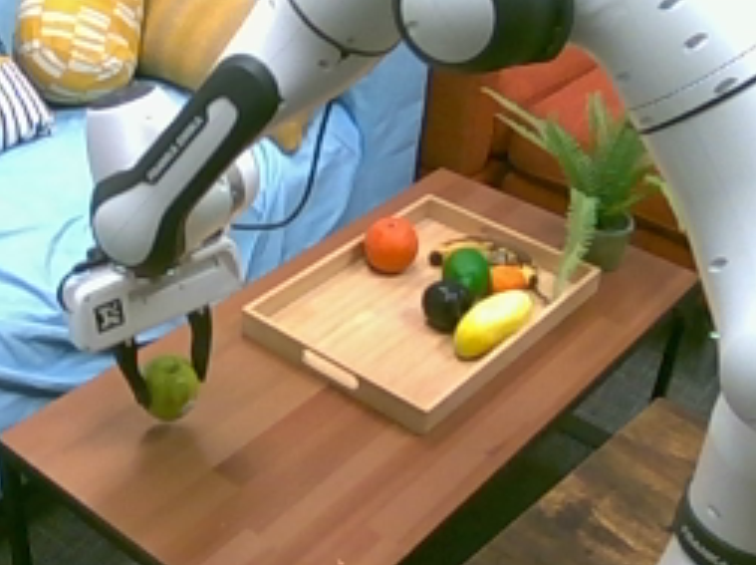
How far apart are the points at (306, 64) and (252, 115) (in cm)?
5.8
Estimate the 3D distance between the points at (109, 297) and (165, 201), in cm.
21.7
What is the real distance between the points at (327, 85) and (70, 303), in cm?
39.1
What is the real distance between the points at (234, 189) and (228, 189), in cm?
0.8
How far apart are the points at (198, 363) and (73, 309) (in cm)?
17.6
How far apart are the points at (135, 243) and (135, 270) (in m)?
0.031
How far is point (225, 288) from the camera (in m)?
1.288
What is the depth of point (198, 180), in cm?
100.0
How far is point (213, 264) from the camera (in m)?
1.272
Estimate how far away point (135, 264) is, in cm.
106.6
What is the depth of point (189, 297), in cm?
126.8
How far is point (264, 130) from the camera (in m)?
0.970
